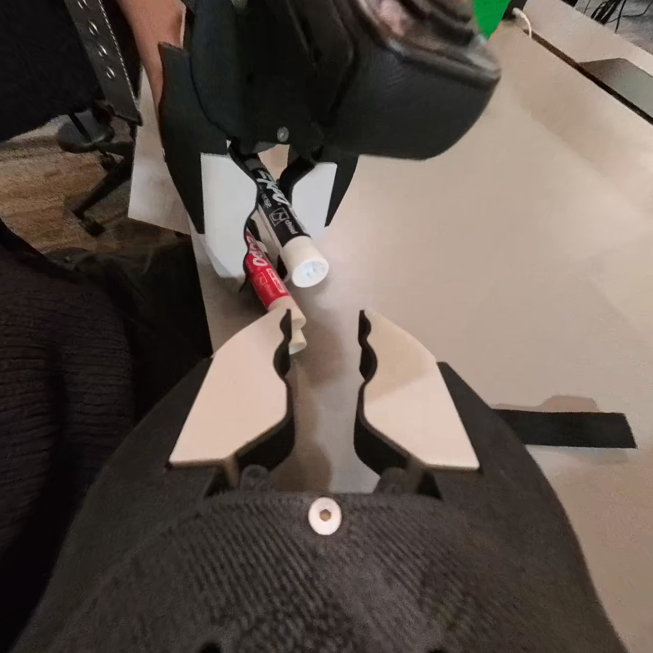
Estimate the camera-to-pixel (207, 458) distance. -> 2.5 inches
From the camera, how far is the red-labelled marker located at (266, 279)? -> 6.7 inches
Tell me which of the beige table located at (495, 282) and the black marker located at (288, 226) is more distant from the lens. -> The beige table
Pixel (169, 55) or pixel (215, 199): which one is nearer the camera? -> Pixel (169, 55)
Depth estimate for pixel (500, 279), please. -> 9.1 inches
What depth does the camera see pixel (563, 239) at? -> 10.1 inches
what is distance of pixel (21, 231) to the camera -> 42.5 inches
